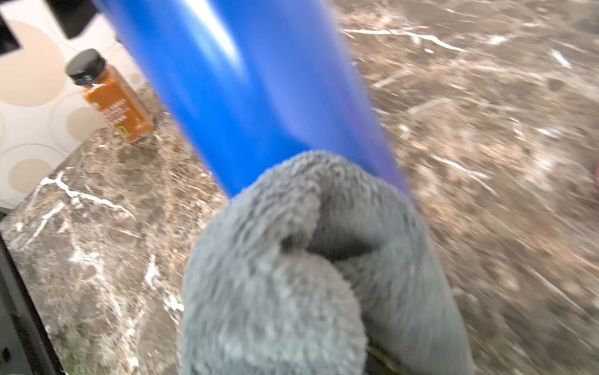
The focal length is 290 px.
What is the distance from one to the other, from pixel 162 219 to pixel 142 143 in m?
0.129

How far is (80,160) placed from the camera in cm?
38.2

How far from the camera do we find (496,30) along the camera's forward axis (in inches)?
13.68

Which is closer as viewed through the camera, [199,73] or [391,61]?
[199,73]

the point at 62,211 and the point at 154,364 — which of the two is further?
the point at 62,211

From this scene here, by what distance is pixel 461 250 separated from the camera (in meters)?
0.239

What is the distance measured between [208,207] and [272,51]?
25.0cm

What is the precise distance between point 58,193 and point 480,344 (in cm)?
48.8

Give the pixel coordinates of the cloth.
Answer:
(284, 290)

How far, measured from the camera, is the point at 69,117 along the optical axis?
42.3 cm

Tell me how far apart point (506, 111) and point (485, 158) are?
5.7 cm

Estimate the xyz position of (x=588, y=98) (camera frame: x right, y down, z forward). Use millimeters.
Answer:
(257, -74, 285)

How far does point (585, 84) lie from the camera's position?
0.292m

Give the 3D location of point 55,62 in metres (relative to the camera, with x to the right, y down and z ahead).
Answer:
(-0.357, -0.169, 0.383)

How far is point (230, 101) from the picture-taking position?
7.7 centimetres

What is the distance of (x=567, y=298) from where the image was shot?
0.697 feet

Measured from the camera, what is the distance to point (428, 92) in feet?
1.057

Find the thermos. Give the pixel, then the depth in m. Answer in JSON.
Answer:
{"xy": [218, 69], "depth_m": 0.075}

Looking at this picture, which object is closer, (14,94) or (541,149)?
(541,149)
